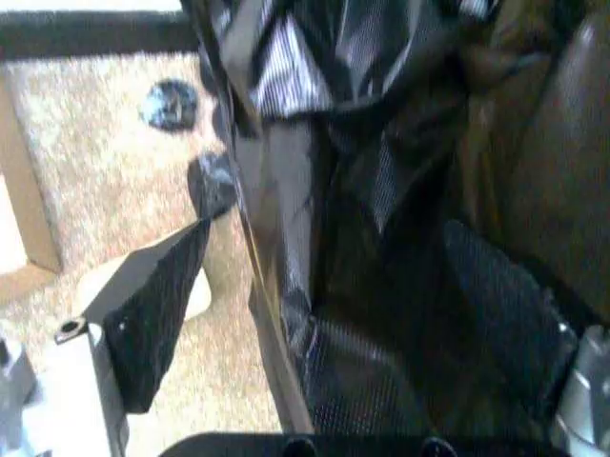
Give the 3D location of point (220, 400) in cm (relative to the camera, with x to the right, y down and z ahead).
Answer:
(-8.8, 13.5, 32.6)

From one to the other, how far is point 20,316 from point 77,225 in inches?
3.22

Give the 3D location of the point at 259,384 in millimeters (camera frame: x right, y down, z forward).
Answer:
(-48, 127, 338)

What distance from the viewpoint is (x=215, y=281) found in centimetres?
35.1

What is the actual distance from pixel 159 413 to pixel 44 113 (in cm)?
28.4

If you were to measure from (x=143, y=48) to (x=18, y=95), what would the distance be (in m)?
0.140

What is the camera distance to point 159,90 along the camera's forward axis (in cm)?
37.9

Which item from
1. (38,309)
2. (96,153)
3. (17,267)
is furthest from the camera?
(96,153)

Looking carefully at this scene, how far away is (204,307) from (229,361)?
0.170 feet

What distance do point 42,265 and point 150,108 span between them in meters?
0.172

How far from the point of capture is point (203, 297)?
328 millimetres

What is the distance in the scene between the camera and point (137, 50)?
14.84 inches

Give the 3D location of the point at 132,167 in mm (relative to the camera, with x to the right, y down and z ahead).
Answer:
(-199, -55, 357)

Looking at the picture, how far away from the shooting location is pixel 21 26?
0.323 m

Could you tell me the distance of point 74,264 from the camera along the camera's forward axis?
1.057ft

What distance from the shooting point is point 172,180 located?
0.364m

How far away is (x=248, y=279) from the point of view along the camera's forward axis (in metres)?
0.359

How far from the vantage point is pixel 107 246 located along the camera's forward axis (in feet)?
1.094

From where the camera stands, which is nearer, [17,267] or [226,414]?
[17,267]

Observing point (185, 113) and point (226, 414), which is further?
point (185, 113)

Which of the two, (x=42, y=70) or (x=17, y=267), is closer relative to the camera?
(x=17, y=267)

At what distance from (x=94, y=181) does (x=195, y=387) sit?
0.677 feet

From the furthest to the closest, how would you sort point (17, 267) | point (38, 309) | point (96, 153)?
point (96, 153), point (38, 309), point (17, 267)
